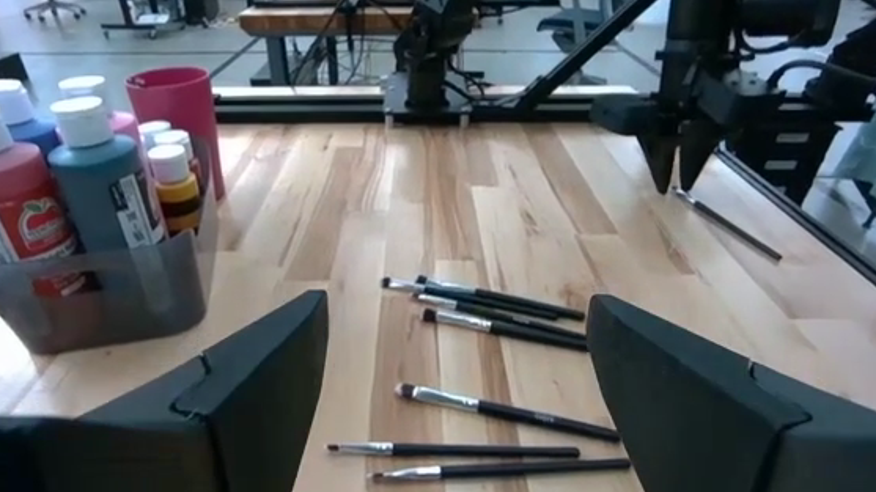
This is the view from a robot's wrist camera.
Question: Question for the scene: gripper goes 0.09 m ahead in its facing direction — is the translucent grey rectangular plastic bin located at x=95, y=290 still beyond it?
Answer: yes

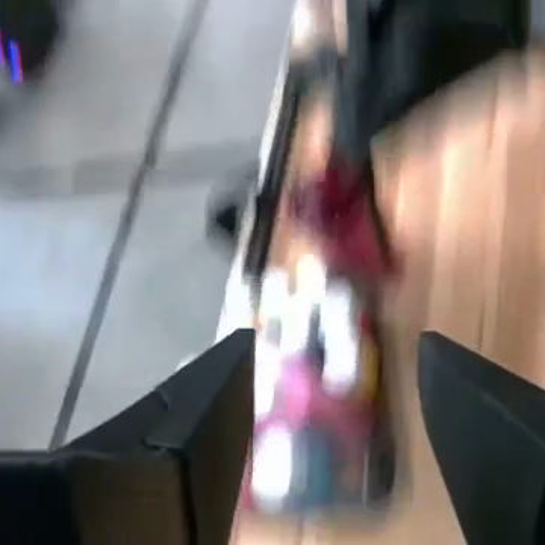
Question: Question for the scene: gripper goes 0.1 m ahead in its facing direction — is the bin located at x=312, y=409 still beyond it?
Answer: yes

